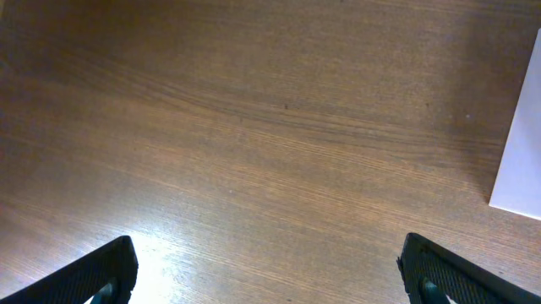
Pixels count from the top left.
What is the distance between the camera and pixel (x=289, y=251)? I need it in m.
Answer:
0.321 m
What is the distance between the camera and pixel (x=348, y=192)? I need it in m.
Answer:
0.311 m
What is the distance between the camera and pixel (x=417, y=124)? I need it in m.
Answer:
0.300 m
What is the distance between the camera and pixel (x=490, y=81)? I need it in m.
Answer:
0.287 m
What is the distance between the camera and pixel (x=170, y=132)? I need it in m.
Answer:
0.364 m
